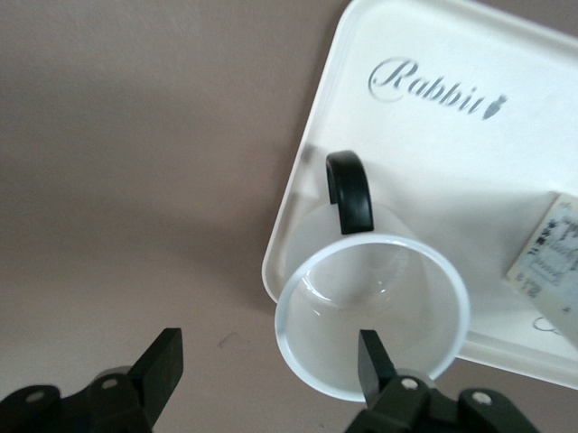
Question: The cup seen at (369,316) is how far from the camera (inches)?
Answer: around 9.7 in

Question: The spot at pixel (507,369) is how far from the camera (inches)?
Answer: around 11.0 in

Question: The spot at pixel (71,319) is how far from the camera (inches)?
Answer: around 10.8 in

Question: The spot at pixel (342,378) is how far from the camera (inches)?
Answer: around 7.5 in

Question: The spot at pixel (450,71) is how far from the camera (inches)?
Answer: around 8.4 in

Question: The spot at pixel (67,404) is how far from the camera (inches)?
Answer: around 4.2 in

